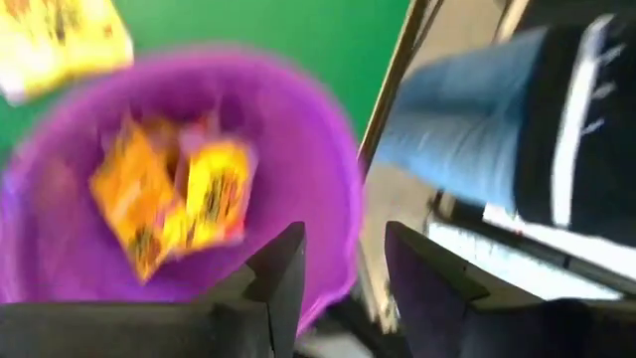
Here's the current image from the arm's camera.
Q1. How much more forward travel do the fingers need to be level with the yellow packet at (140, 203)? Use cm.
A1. 6.8

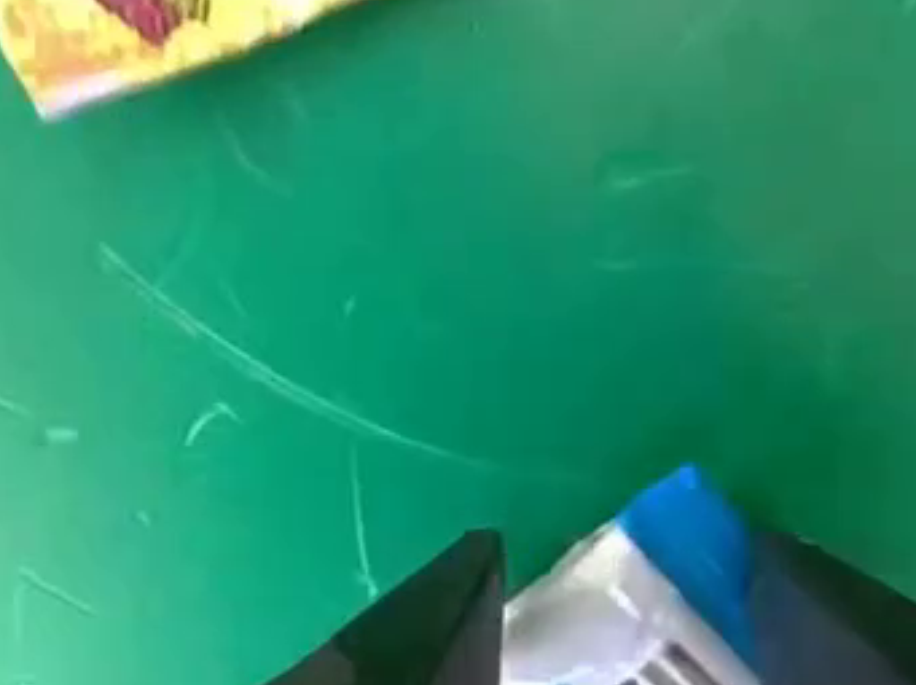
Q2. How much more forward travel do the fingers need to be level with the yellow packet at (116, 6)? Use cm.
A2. 0.8

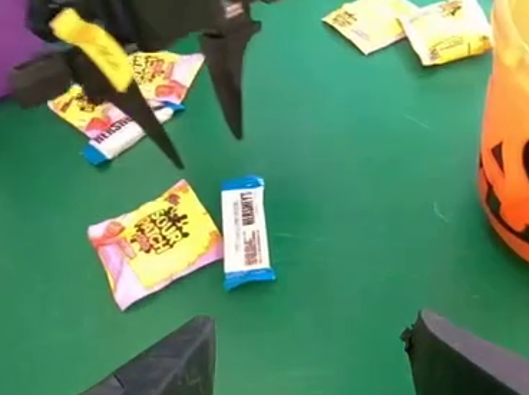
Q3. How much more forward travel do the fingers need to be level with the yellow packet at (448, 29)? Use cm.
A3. 36.1

